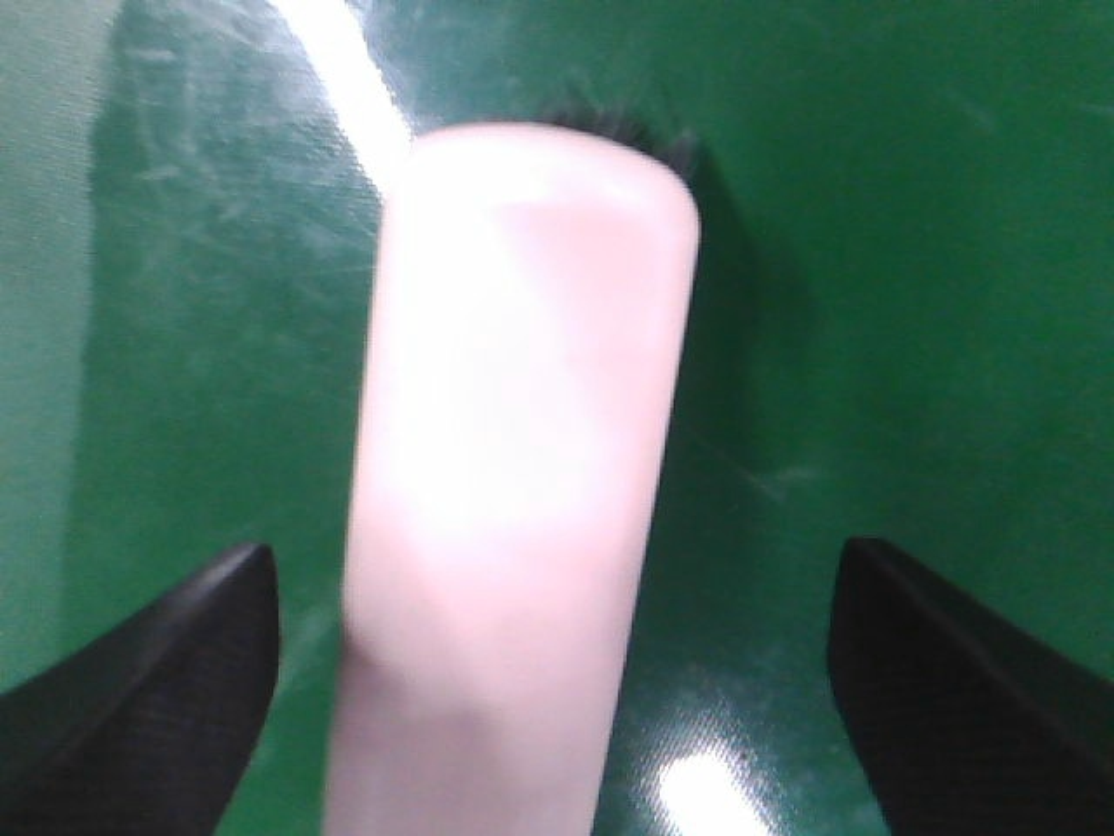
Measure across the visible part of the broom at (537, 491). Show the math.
Real size ~ 3.9 cm
Edge pixels: (354, 471), (654, 505)
Apparent size = sqrt((654 - 354)**2 + (505 - 471)**2) = 302 px
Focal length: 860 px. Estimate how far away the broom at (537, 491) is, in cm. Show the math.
Distance from the camera = focal length * real size / apparent size = 860 * 3.9 / 302 = 11.1 cm
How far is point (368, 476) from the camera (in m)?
0.110
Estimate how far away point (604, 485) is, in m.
0.104
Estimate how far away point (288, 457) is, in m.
0.169
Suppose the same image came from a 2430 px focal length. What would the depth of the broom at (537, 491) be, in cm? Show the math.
Distance from the camera = focal length * real size / apparent size = 2430 * 3.9 / 302 = 31.4 cm
